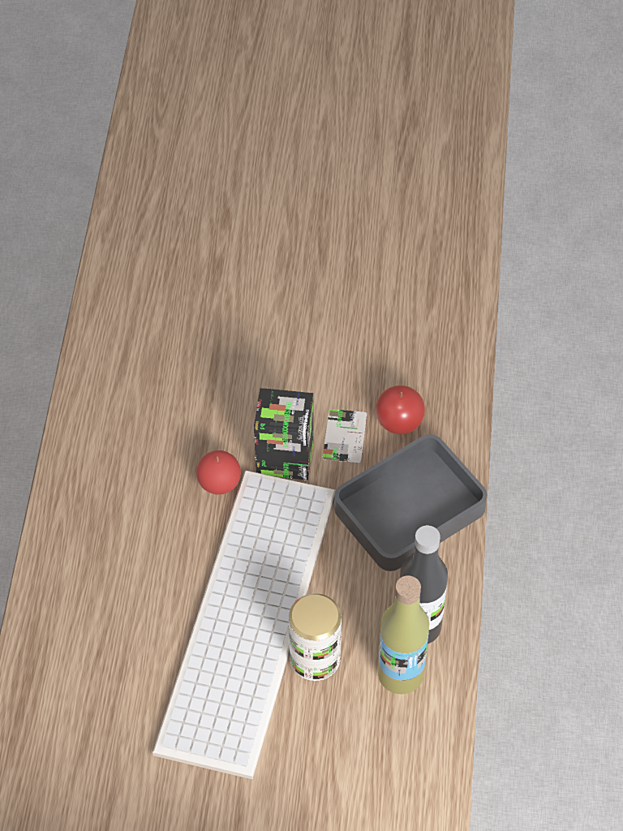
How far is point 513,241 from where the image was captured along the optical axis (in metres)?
3.824

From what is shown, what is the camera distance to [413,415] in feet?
8.507

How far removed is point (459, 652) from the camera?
244.6 centimetres

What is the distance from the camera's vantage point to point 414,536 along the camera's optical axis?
8.335ft

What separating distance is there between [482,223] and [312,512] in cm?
58.3

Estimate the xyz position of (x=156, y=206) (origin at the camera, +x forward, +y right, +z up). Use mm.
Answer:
(2873, -239, 321)

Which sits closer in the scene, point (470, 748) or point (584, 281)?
point (470, 748)

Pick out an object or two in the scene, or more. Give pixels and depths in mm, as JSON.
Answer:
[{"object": "box", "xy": [284, 433], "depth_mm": 2504}, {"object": "bottle", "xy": [403, 639], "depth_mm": 2293}]

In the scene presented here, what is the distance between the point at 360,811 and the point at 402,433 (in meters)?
0.553

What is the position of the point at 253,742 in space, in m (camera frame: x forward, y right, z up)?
(2.356, -0.073, -0.412)

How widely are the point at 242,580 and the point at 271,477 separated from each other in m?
0.166

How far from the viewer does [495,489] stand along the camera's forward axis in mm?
3489

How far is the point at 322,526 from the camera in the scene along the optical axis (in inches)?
99.87

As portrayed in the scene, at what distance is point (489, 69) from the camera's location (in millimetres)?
3035

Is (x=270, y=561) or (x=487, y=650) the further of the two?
(x=487, y=650)

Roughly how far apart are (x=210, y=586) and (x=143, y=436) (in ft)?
0.882

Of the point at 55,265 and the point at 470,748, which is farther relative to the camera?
the point at 55,265

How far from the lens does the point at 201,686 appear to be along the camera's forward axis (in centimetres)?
240.0
